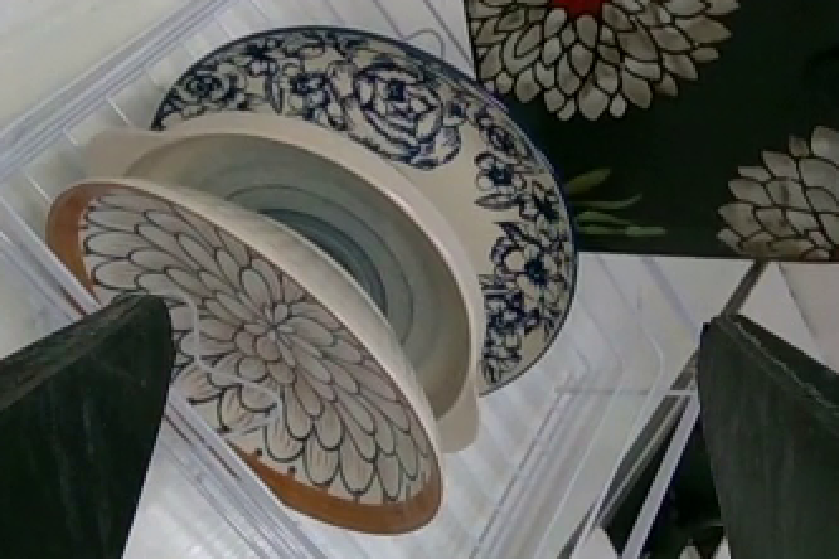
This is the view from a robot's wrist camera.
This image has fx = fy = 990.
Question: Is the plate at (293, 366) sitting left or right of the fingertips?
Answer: left

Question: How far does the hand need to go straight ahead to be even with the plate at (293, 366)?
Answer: approximately 14.8 cm

